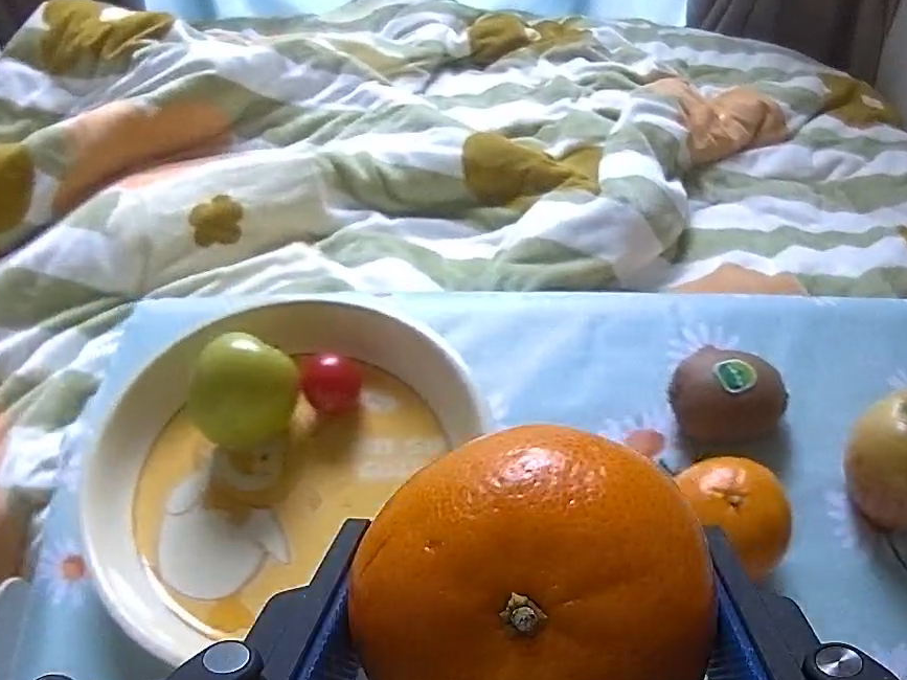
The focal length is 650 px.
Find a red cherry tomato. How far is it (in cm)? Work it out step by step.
Position in the image: (332, 382)
Edges: (329, 351), (334, 415)
Span in the image = √((334 − 329)² + (415 − 351)²) = 64 px
Actual span ≈ 3.1 cm
Depth = focal length × actual span ÷ span in the image = 650 × 3.1 ÷ 64 = 31.5 cm
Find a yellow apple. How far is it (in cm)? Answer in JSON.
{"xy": [902, 463], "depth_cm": 26.7}
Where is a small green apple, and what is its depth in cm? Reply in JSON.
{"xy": [245, 390], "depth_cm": 27.0}
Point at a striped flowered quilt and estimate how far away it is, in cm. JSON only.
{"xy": [384, 181], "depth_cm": 72.0}
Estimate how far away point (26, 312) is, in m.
0.569
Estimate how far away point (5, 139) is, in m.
0.679
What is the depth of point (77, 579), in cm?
24.6
